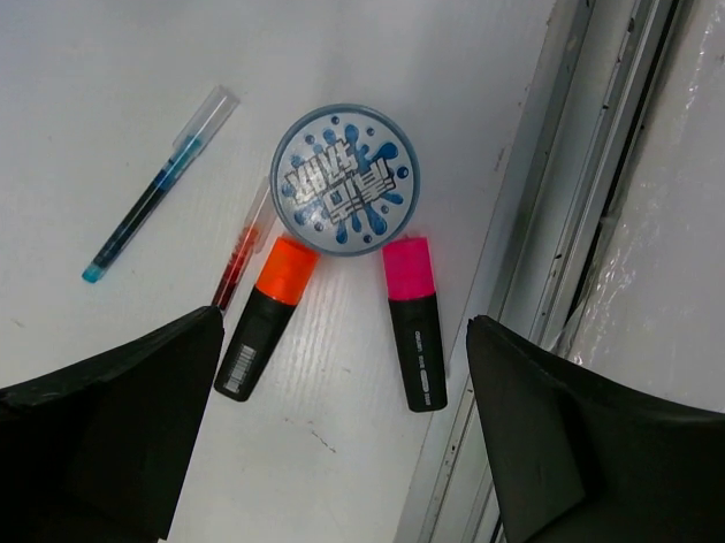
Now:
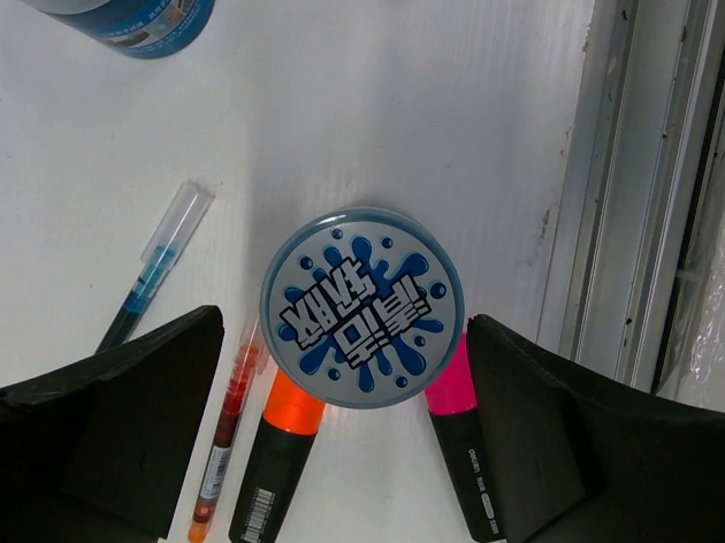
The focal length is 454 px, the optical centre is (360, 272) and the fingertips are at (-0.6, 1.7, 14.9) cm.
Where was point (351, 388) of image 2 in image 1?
[330, 239]
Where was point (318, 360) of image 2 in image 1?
[308, 214]
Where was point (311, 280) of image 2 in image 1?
[311, 153]
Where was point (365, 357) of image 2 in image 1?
[343, 216]
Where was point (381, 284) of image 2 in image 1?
[362, 162]
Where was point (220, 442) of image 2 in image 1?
[217, 304]
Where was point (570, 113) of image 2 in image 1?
[529, 72]
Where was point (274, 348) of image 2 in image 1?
[277, 201]
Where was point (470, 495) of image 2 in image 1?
[411, 371]
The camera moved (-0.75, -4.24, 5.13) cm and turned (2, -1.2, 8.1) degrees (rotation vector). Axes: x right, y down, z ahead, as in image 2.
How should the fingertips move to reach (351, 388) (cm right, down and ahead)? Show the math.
Same point in image 1: (330, 239)
Lens distortion: small
Corrected for the turn = (330, 239) rotated by (-2, 1.2, -8.1) degrees = (336, 259)
Disparity in y = 259 - 388 = -129 px
Pixels from centre = 259 - 272 = -13 px
Depth = (focal length · move down - pixels from centre · move ahead) / disparity = (454 · (-4.24) - (-13) · 5.13) / (-129) = (-1924.96 - (-66.69)) / (-129) = -1858.27 / (-129) = 14.4 cm
Right of the camera = (x - centre x) · depth / focal length = (351 - 360) · 14.4 / 454 = -0.3 cm
Down from the camera = (y - centre y) · depth / focal length = (388 - 272) · 14.4 / 454 = 3.7 cm
Offset = (right, down, depth) - fingertips = (-0.3, 3.7, 14.4) - (-0.6, 1.7, 14.9) = (0.3, 2.0, -0.5) cm
Between the fingers? yes
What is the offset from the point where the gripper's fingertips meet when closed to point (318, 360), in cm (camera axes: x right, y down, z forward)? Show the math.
Same point in image 1: (308, 214)
Lens distortion: small
Corrected for the turn = (308, 214) rotated by (-2, 1.2, -8.1) degrees = (311, 237)
Disparity in y = 237 - 360 = -123 px
Pixels from centre = 237 - 272 = -35 px
Depth = (focal length · move down - pixels from centre · move ahead) / disparity = (454 · (-4.24) - (-35) · 5.13) / (-123) = (-1924.96 - (-179.55)) / (-123) = -1745.41 / (-123) = 14.2 cm
Right of the camera = (x - centre x) · depth / focal length = (318 - 360) · 14.2 / 454 = -1.3 cm
Down from the camera = (y - centre y) · depth / focal length = (360 - 272) · 14.2 / 454 = 2.8 cm
Offset = (right, down, depth) - fingertips = (-1.3, 2.8, 14.2) - (-0.6, 1.7, 14.9) = (-0.7, 1.1, -0.7) cm
Between the fingers? yes
